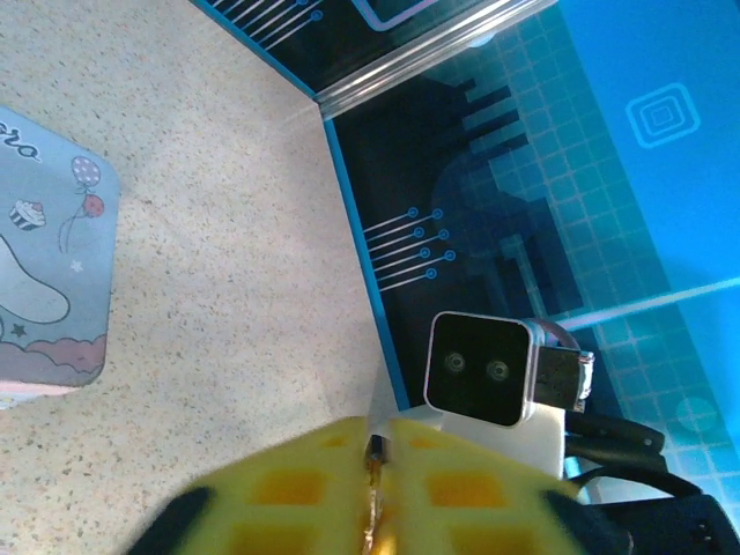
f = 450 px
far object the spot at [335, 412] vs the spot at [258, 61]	the spot at [258, 61]
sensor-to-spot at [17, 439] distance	23.7 cm
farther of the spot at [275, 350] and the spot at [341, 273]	the spot at [341, 273]
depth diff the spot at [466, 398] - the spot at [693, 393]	-40.6 cm
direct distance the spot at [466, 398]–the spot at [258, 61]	60.3 cm
